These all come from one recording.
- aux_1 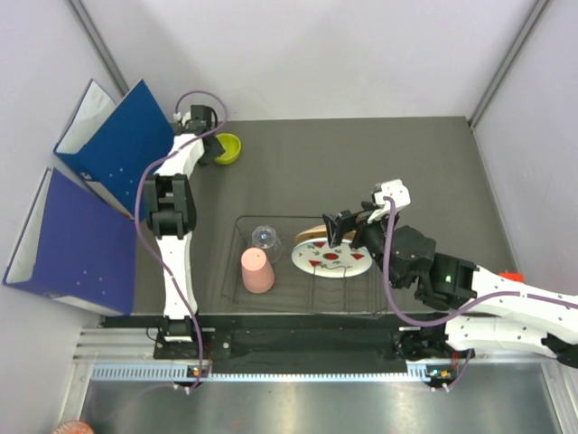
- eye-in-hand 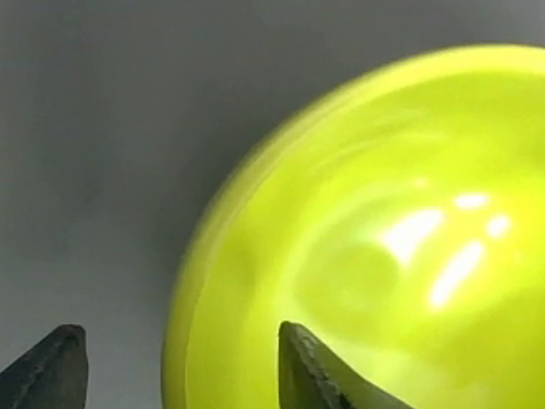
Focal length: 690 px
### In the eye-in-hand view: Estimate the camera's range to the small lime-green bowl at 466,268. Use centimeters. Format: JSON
{"answer_cm": 16.9}

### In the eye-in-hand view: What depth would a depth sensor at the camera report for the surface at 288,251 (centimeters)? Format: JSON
{"answer_cm": 15.8}

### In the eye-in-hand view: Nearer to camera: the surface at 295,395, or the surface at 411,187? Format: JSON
{"answer": "surface at 295,395"}

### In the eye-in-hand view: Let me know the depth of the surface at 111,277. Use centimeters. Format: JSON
{"answer_cm": 16.5}

